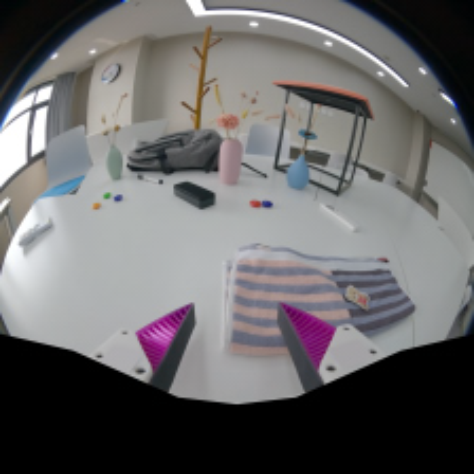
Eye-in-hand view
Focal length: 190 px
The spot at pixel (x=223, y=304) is 0 mm above the tabletop.
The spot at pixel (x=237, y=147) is 130 mm above the tabletop.
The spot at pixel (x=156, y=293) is 0 mm above the tabletop.
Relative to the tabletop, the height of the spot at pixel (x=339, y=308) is 16 mm.
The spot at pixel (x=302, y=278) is 15 mm above the tabletop.
